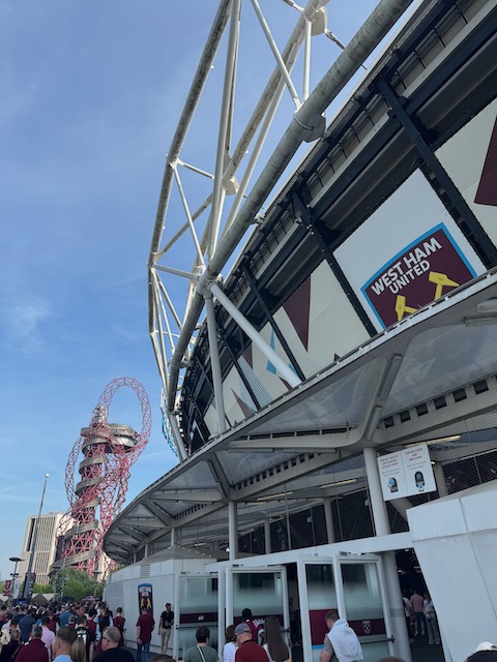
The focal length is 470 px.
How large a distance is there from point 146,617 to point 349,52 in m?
15.6

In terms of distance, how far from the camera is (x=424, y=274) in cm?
1222

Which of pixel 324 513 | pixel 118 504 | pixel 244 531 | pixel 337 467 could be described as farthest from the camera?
pixel 118 504

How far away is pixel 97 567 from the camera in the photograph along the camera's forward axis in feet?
250

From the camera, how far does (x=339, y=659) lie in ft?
20.2

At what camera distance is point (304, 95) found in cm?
1420

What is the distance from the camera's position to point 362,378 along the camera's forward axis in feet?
31.9

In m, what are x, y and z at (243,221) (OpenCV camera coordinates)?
(-0.16, -3.67, 15.88)

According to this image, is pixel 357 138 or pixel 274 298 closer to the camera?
pixel 357 138

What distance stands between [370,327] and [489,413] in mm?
4045

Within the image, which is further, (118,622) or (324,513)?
(324,513)

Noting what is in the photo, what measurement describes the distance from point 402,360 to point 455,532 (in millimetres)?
3192

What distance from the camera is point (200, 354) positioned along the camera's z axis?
25.1 meters

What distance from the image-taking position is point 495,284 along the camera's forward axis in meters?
6.27

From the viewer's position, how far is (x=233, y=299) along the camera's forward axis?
787 inches

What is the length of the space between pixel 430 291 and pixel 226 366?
13039 mm

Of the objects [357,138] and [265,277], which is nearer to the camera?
[357,138]

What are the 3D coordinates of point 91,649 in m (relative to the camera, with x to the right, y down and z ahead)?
(-3.65, 7.41, 10.98)

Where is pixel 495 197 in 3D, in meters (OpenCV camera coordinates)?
(5.47, -2.97, 10.45)

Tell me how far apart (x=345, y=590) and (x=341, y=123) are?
11.3 metres

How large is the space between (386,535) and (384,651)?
2.28m

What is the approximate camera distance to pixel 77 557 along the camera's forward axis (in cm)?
7319

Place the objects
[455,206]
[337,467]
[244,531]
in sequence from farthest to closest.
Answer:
[244,531]
[337,467]
[455,206]
